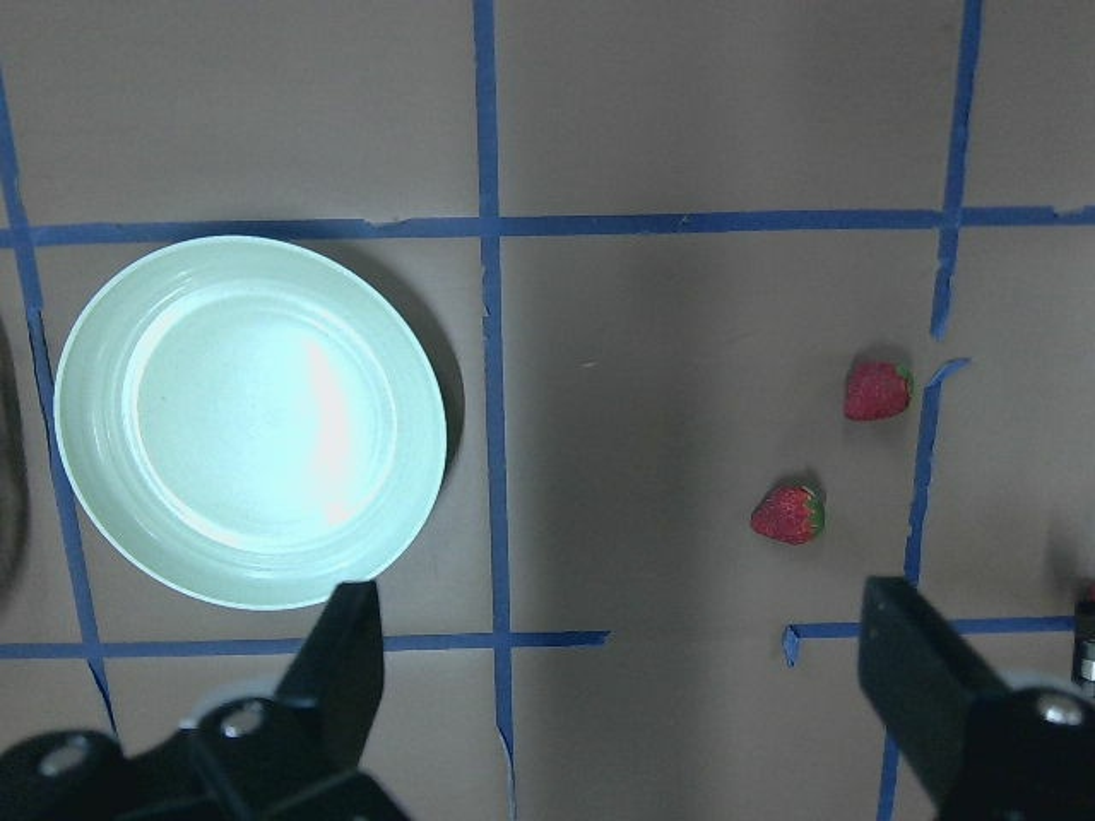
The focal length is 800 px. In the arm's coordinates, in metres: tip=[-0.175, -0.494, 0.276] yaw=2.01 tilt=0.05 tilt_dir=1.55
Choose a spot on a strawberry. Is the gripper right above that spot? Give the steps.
Strawberry: pixel (789, 517)
Going straight down, the gripper lands at: (572, 362)
Offset right in the picture ≈ 0.115 m
Offset up in the picture ≈ -0.083 m
Picture right, in the arm's axes = (cos(yaw), sin(yaw)) = (cos(2.01), sin(2.01)) = (-0.425, 0.905)
Picture up, in the arm's axes = (-sin(yaw), cos(yaw)) = (-0.905, -0.425)
Move = offset right × picture right + offset up × picture up = 0.115 × (-0.425, 0.905) + (-0.083) × (-0.905, -0.425) = (0.026, 0.139) m
Target = tip + move = (-0.175, -0.494) + (0.026, 0.139) = (-0.149, -0.355) m
Length of the move = √(0.026² + 0.139²) = 0.141 m
Lined up (within 0.02 m)? 0.141 ≥ 0.02, so no
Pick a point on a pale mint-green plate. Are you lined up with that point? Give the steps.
Pale mint-green plate: pixel (248, 411)
Going straight down, the gripper lands at: (572, 362)
Offset right in the picture ≈ -0.174 m
Offset up in the picture ≈ -0.023 m
Picture right, in the arm's axes = (cos(yaw), sin(yaw)) = (cos(2.01), sin(2.01)) = (-0.425, 0.905)
Picture up, in the arm's axes = (-sin(yaw), cos(yaw)) = (-0.905, -0.425)
Move = offset right × picture right + offset up × picture up = -0.174 × (-0.425, 0.905) + (-0.023) × (-0.905, -0.425) = (0.095, -0.148) m
Target = tip + move = (-0.175, -0.494) + (0.095, -0.148) = (-0.080, -0.642) m
Length of the move = √(0.095² + (-0.148)²) = 0.176 m
Lined up (within 0.02 m)? 0.176 ≥ 0.02, so no
